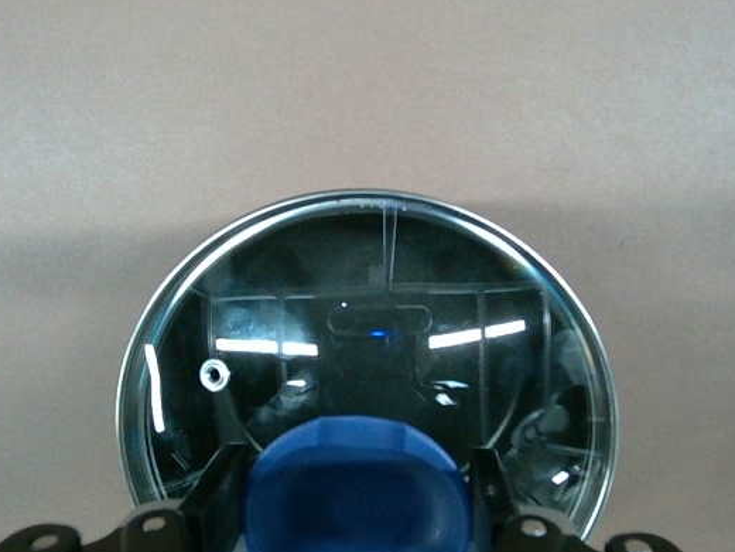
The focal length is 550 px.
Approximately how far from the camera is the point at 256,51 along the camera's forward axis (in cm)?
25.1

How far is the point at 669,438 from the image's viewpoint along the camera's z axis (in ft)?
0.872

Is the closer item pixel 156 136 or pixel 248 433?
pixel 248 433

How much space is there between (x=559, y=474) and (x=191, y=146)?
0.211m

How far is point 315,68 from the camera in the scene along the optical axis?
0.821ft

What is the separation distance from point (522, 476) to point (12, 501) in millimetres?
268

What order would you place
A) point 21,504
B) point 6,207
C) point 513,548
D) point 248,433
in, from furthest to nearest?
point 21,504
point 6,207
point 248,433
point 513,548

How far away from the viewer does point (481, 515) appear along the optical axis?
0.130 m

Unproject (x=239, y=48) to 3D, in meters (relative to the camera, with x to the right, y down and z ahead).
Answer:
(-0.058, -0.102, 0.251)

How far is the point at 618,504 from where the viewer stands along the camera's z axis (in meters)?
0.273

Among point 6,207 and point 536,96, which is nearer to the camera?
point 536,96

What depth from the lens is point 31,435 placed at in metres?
0.289

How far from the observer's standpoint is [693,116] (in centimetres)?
24.1

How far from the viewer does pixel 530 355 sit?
0.644ft

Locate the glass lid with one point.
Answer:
(361,295)

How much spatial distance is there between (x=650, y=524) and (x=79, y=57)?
1.184 feet

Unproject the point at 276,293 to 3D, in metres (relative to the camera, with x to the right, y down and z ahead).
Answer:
(-0.033, 0.006, 0.201)

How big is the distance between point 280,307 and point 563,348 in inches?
4.04
